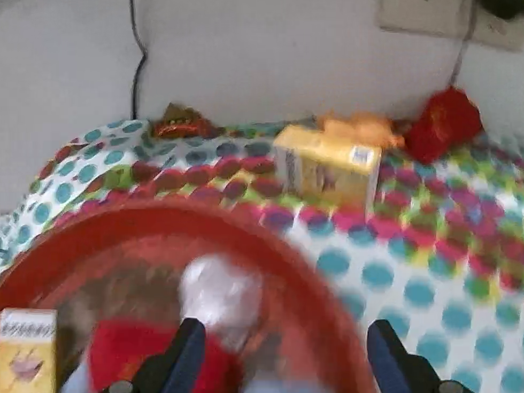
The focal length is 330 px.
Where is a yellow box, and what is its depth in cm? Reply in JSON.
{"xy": [316, 164], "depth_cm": 25.2}
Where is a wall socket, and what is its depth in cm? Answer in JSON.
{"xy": [434, 0], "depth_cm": 22.7}
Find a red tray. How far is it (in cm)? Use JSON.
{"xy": [161, 232], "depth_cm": 26.4}
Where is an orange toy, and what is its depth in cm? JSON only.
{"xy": [363, 128], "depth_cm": 28.1}
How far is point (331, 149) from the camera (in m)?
0.25
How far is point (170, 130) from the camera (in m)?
0.35
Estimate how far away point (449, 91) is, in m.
0.28
